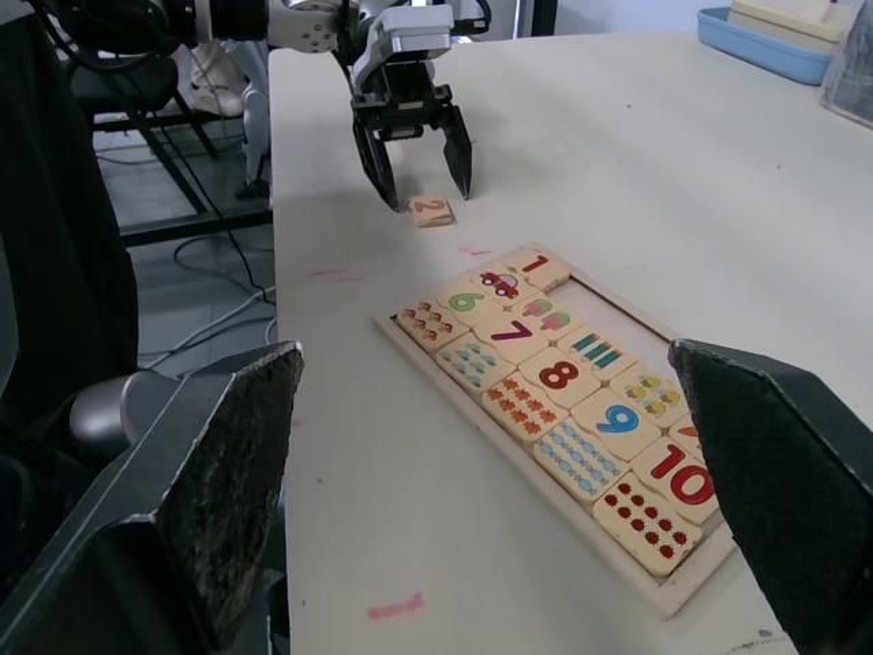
How far do you reckon the puzzle board at (559, 371) is from the tile at (604, 415) (millimetres)? A rough figure will do. Number only. Answer: 32
How long is the tile at (604, 415), as best you can tell (millimetres)? A rough figure will do. Number only. Answer: 34
What distance is the tile at (604, 415) from the camera at (millimetres)? A rough figure will do. Number only. Answer: 246
From where this photo was taken, how far away is the puzzle board (millimetres)? A rough figure will do. Number only. Answer: 267
